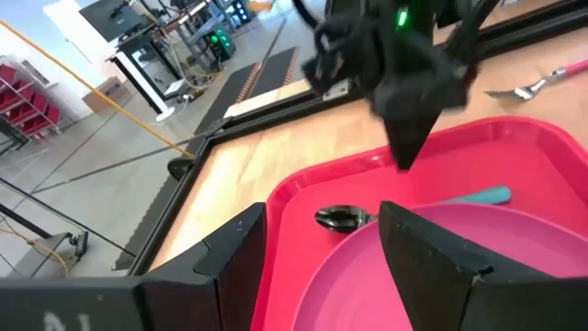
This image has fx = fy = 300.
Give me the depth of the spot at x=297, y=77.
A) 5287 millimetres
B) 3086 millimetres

B

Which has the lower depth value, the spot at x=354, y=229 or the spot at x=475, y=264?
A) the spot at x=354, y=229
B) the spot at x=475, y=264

B

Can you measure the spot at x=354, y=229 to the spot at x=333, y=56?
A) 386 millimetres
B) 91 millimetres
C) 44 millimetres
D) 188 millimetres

D

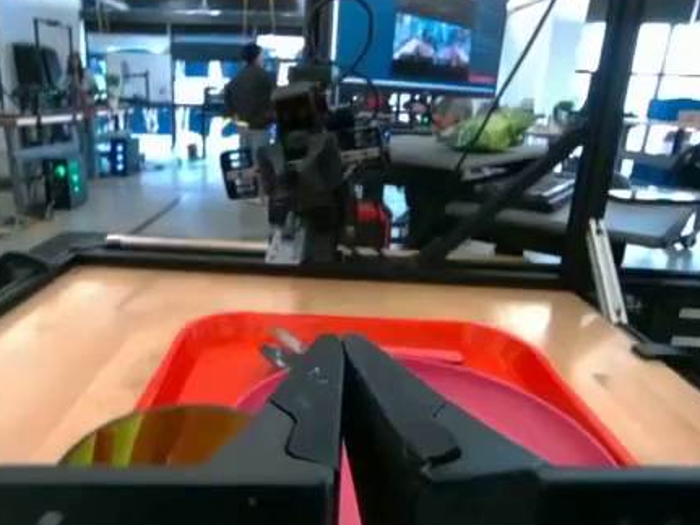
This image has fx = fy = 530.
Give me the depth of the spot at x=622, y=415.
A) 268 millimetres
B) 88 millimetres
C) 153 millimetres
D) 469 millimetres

D

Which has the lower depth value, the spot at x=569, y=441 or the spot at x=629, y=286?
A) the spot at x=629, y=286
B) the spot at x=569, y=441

B

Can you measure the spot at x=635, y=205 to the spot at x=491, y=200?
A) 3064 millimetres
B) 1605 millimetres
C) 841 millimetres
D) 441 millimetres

D

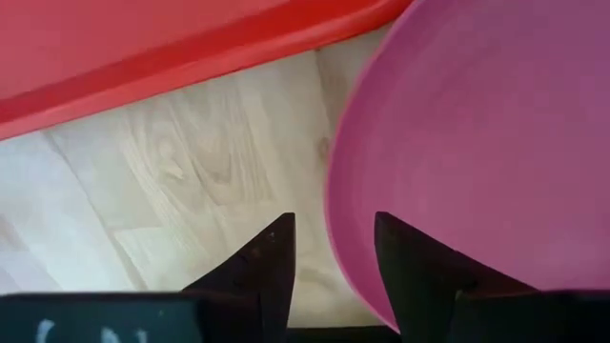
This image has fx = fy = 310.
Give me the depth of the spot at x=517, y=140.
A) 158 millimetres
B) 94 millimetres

A

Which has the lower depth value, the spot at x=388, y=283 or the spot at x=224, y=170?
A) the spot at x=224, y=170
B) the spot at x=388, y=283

B

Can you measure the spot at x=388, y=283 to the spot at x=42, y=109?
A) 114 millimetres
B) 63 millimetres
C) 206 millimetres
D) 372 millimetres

C

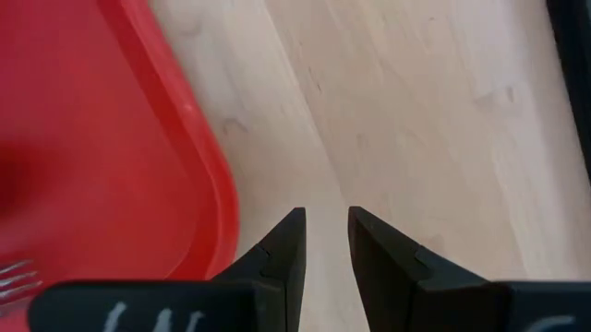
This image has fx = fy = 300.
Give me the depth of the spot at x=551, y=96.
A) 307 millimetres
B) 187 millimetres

B

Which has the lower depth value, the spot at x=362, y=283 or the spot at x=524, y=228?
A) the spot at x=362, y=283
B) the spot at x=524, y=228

A

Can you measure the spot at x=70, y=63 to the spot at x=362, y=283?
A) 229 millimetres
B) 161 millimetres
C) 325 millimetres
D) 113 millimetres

B

